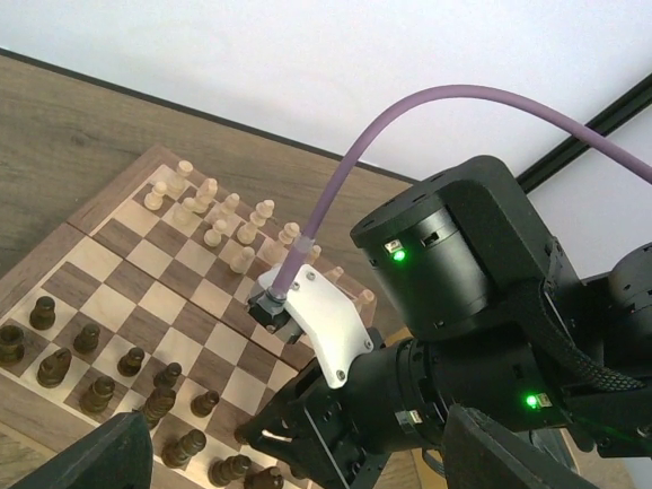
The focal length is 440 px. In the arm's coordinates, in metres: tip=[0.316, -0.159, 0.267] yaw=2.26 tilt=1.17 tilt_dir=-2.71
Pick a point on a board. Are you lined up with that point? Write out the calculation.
Board: at (134, 273)
Spot straight below the gripper: below the picture
Error right in the picture ≈ -0.020 m
Error up in the picture ≈ 0.189 m
Picture right, in the arm's axes = (cos(yaw), sin(yaw)) = (cos(2.26), sin(2.26)) = (-0.636, 0.772)
Picture up, in the arm's axes = (-sin(yaw), cos(yaw)) = (-0.772, -0.636)
Move = error right × picture right + error up × picture up = -0.020 × (-0.636, 0.772) + 0.189 × (-0.772, -0.636) = (-0.133, -0.136) m
Goal = tip + move = (0.316, -0.159) + (-0.133, -0.136) = (0.183, -0.295) m
Distance to move = √((-0.133)² + (-0.136)²) = 0.190 m
Lined up (within 0.02 m)? 0.190 ≥ 0.02, so no
